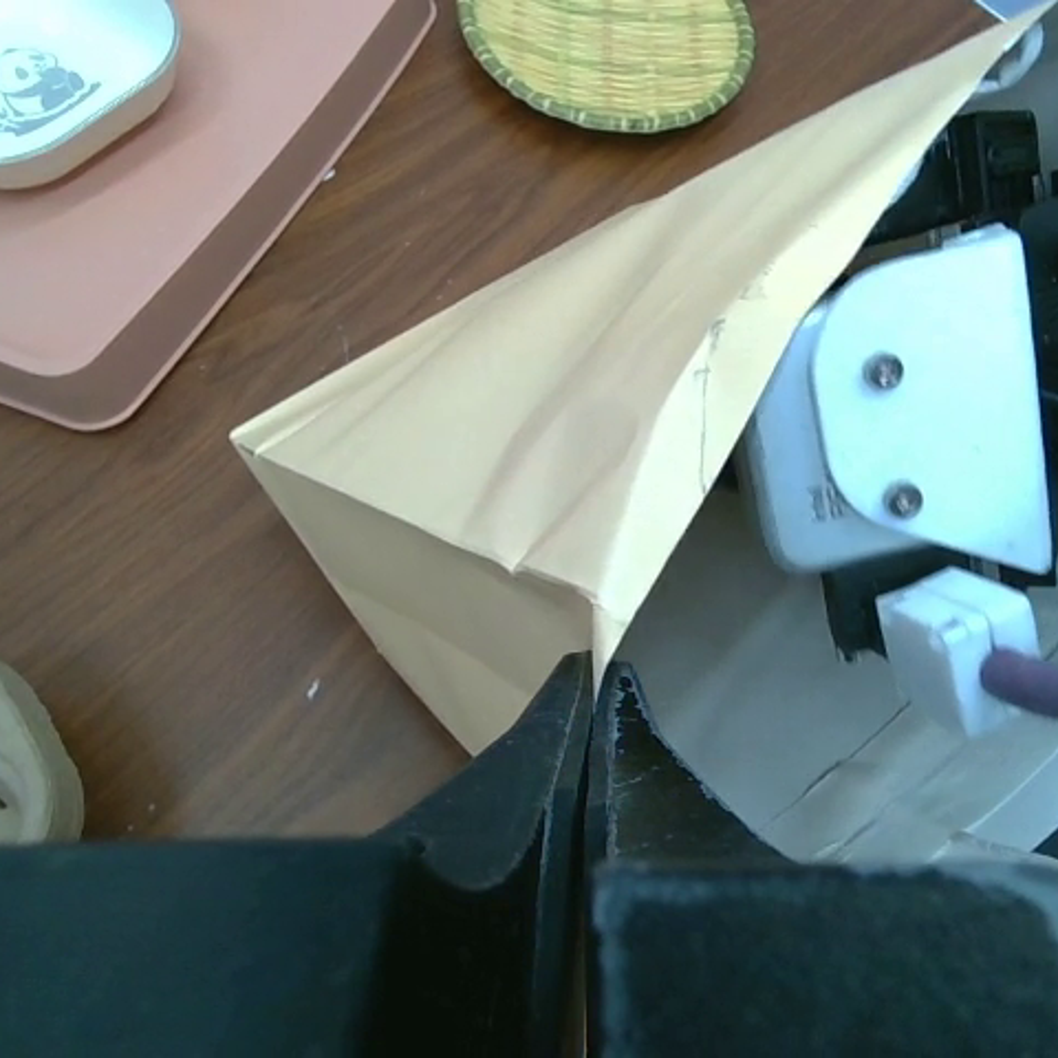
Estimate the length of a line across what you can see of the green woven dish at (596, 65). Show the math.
Physical span ≈ 16.0 cm
Edges: (483, 67), (748, 67)
Span in the image = 748 − 483 = 265 px
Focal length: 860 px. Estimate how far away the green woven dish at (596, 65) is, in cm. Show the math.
Distance = focal length × physical span ÷ span in the image = 860 × 16.0 ÷ 265 = 51.9 cm
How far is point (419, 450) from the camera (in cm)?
18.7
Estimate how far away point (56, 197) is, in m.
0.410
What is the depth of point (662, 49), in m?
0.527
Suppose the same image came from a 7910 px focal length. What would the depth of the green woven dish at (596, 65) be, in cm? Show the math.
Distance = focal length × physical span ÷ span in the image = 7910 × 16.0 ÷ 265 = 477.6 cm
